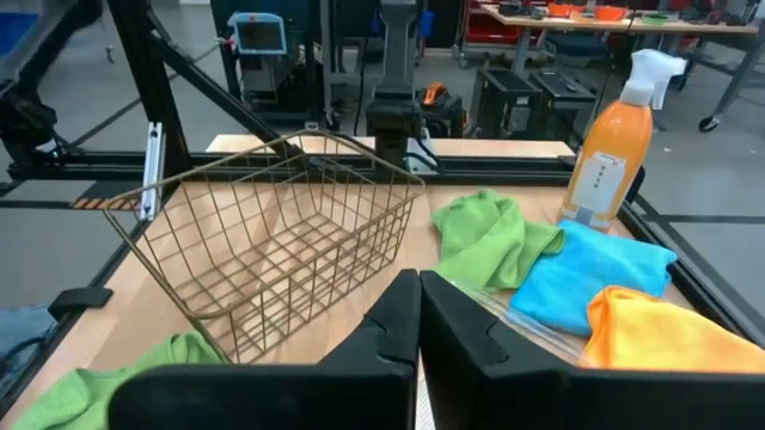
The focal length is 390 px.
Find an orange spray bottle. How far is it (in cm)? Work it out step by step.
Location: (612, 154)
Edge pixels: (582, 222), (658, 51)
Apparent size = √((658 - 582)² + (222 - 51)²) = 187 px
Actual size ≈ 22.9 cm
Distance from the camera = focal length · actual size / apparent size = 390 · 22.9 / 187 = 47.8 cm
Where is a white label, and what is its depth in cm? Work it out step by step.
Location: (601, 174)
Edge pixels: (589, 209), (608, 155)
Apparent size = √((608 - 589)² + (209 - 155)²) = 57 px
Actual size ≈ 8.0 cm
Distance from the camera = focal length · actual size / apparent size = 390 · 8.0 / 57 = 54.7 cm
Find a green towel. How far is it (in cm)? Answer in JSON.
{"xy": [495, 244], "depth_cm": 48.2}
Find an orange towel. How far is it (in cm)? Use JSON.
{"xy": [652, 336], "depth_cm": 35.9}
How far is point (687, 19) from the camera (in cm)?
267.4
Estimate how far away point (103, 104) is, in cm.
311.6
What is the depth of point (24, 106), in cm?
59.1
